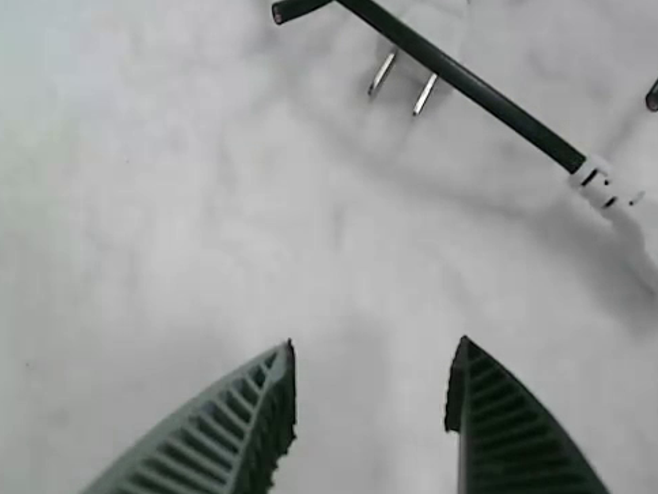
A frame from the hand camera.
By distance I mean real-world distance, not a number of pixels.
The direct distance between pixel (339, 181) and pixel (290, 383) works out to 5.2 cm.
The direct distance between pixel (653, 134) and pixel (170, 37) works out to 11.9 cm.
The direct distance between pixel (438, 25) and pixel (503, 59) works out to 1.7 cm.
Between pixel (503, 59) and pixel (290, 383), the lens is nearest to pixel (290, 383).
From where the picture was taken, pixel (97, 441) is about 14.2 cm away.
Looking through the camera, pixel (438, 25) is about 14.6 cm away.
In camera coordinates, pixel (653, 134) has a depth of 14.0 cm.
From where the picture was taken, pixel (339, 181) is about 14.7 cm away.
